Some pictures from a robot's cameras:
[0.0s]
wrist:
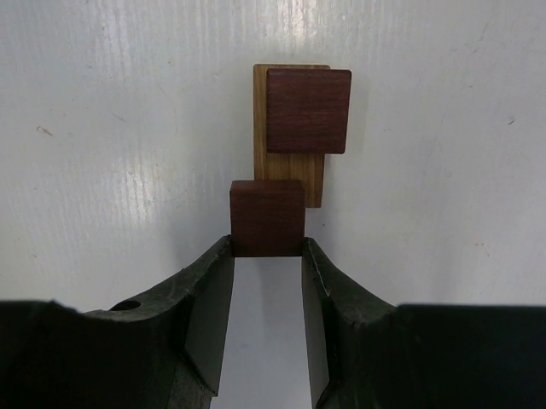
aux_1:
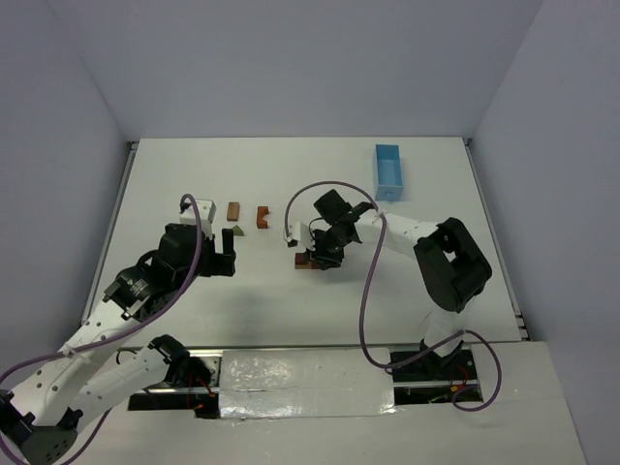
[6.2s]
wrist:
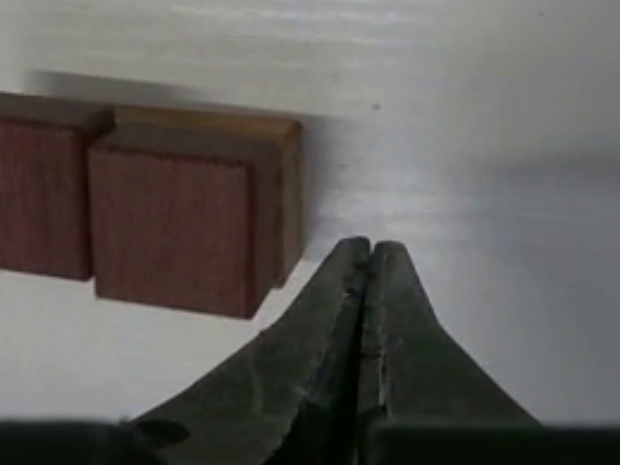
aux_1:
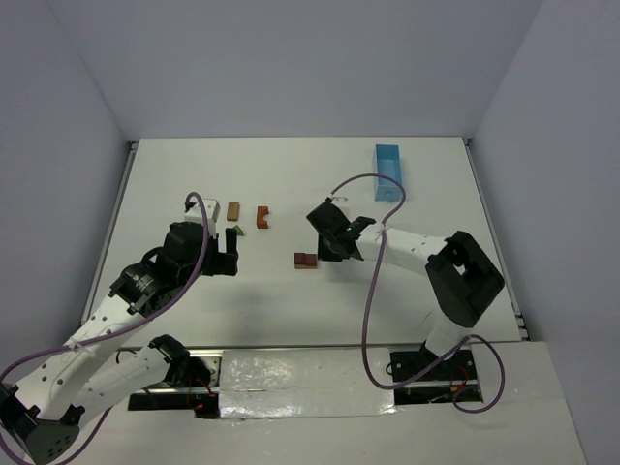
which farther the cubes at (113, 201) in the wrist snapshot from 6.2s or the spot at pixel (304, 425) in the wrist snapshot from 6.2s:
cubes at (113, 201) in the wrist snapshot from 6.2s
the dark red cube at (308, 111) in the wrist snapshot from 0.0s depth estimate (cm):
11.9
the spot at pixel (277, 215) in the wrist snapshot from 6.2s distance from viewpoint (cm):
17.1
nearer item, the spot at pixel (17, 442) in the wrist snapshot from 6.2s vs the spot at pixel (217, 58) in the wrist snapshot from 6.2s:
spot at pixel (17, 442) in the wrist snapshot from 6.2s
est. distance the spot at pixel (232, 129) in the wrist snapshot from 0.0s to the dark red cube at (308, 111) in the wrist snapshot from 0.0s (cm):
4.4
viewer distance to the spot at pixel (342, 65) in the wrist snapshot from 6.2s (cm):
17.3
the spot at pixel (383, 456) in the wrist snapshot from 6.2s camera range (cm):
3.4
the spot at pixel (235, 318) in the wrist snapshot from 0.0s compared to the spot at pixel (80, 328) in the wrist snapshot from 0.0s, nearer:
spot at pixel (80, 328) in the wrist snapshot from 0.0s
